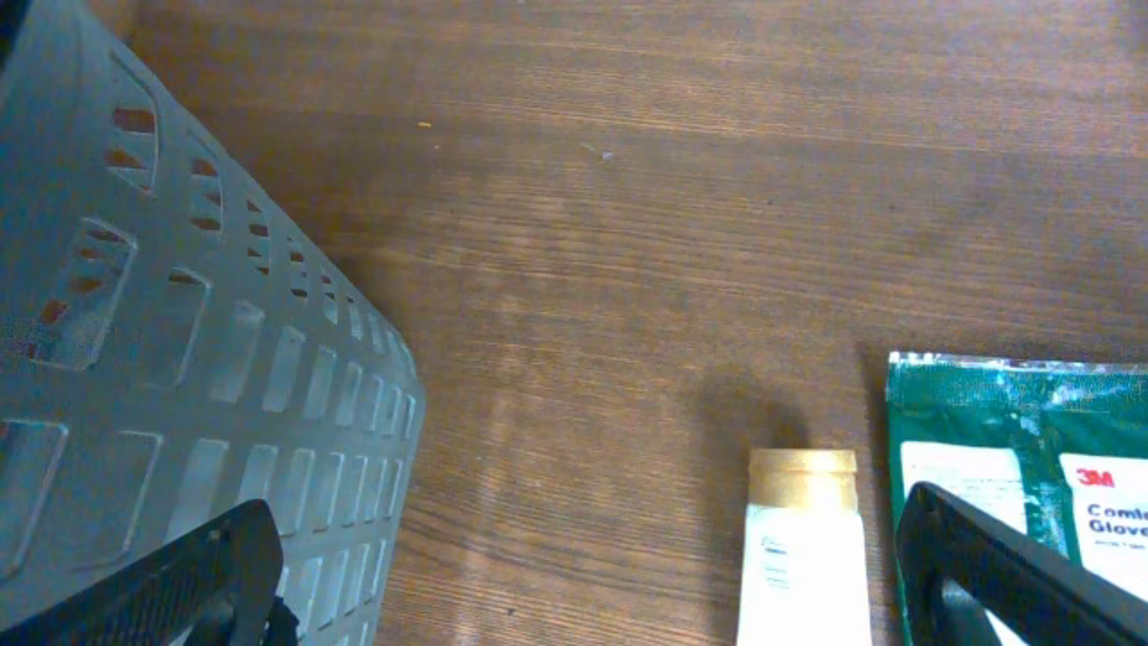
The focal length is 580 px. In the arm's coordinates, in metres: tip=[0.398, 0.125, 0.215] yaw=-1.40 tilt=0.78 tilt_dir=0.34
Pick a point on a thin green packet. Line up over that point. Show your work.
Thin green packet: pixel (1017, 431)
Going straight down, the gripper lands at: (640, 519)
Offset right in the picture ≈ 0.184 m
Offset up in the picture ≈ 0.042 m
Picture right, in the arm's axes = (cos(yaw), sin(yaw)) = (cos(-1.40), sin(-1.40)) = (0.170, -0.985)
Picture up, in the arm's axes = (-sin(yaw), cos(yaw)) = (0.985, 0.170)
Move = offset right × picture right + offset up × picture up = 0.184 × (0.170, -0.985) + 0.042 × (0.985, 0.170) = (0.073, -0.174) m
New position = tip + move = (0.398, 0.125) + (0.073, -0.174) = (0.471, -0.049) m
Length of the move = √(0.073² + (-0.174)²) = 0.189 m
Already lined up (within 0.02 m)? 0.189 ≥ 0.02, so no
